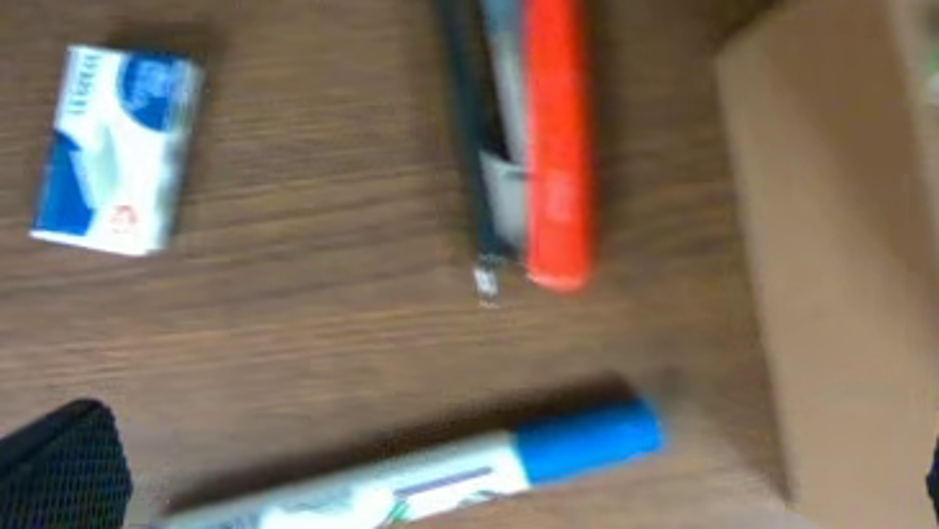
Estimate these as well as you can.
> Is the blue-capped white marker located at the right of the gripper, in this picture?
No.
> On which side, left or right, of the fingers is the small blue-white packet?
left
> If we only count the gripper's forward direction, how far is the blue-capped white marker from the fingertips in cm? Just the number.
8.3
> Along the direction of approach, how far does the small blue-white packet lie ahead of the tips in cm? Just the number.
12.6
